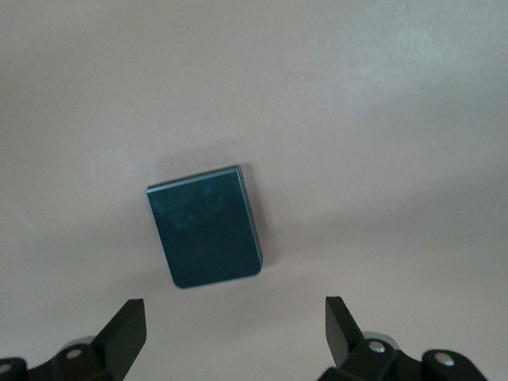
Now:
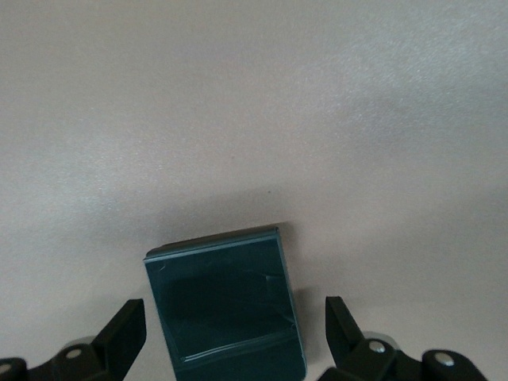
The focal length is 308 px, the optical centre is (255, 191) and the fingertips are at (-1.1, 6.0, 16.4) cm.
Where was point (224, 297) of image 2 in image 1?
[203, 215]
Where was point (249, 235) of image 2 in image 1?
[219, 170]
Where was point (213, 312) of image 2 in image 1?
[196, 226]
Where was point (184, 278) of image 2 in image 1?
[175, 202]
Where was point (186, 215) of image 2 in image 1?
[174, 160]
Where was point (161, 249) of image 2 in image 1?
[158, 184]
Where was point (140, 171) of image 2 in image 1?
[141, 130]
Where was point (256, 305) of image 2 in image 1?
[225, 219]
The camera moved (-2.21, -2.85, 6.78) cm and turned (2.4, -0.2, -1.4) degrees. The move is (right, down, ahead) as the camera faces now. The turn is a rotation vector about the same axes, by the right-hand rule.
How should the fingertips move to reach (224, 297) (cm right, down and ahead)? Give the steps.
In image 1: (203, 215)
Lens distortion: small
Without the rotation = (203, 215) rotated by (-2.4, 0.2, 1.4) degrees = (203, 227)
Parallax in y = 227 - 297 = -70 px
Pixels from centre = 227 - 191 = 36 px
Depth = (focal length * move down - pixels from centre * move ahead) / parallax = (308 * (-2.85) - 36 * 6.78) / (-70) = (-877.8 - 244.08) / (-70) = -1121.88 / (-70) = 16.0 cm
Right of the camera = (x - centre x) * depth / focal length = (224 - 255) * 16.0 / 308 = -1.6 cm
Down from the camera = (y - centre y) * depth / focal length = (297 - 191) * 16.0 / 308 = 5.5 cm
From the fingertips = (right, down, depth) - fingertips = (-1.6, 5.5, 16.0) - (-1.1, 6.0, 16.4) = (-0.5, -0.5, -0.4) cm
Is that point where the fingertips would close? yes
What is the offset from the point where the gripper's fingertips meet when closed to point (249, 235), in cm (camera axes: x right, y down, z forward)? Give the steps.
In image 1: (219, 170)
Lens distortion: small
Without the rotation = (219, 170) rotated by (-2.4, 0.2, 1.4) degrees = (221, 182)
Parallax in y = 182 - 235 = -53 px
Pixels from centre = 182 - 191 = -9 px
Depth = (focal length * move down - pixels from centre * move ahead) / parallax = (308 * (-2.85) - (-9) * 6.78) / (-53) = (-877.8 - (-61.02)) / (-53) = -816.78 / (-53) = 15.4 cm
Right of the camera = (x - centre x) * depth / focal length = (249 - 255) * 15.4 / 308 = -0.3 cm
Down from the camera = (y - centre y) * depth / focal length = (235 - 191) * 15.4 / 308 = 2.2 cm
From the fingertips = (right, down, depth) - fingertips = (-0.3, 2.2, 15.4) - (-1.1, 6.0, 16.4) = (0.8, -3.8, -1.0) cm
Is that point where the fingertips would close? no
